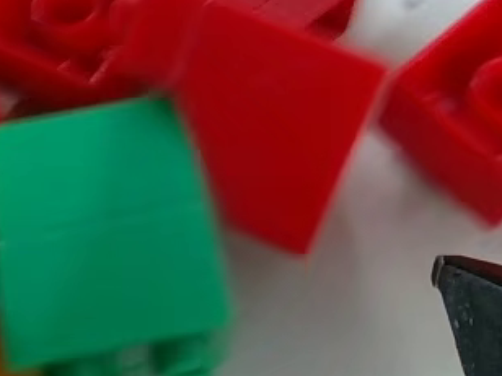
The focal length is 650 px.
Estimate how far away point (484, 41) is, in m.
0.121
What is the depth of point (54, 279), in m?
0.089
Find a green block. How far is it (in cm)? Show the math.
Location: (108, 267)
Edge pixels: (76, 111), (121, 351)
Size in pixels = √((121 - 76)² + (351 - 111)²) = 244 px
Physical size ≈ 3.6 cm
Distance = focal length · physical size / size in pixels = 650 · 3.6 / 244 = 9.6 cm
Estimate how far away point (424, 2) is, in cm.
13.9
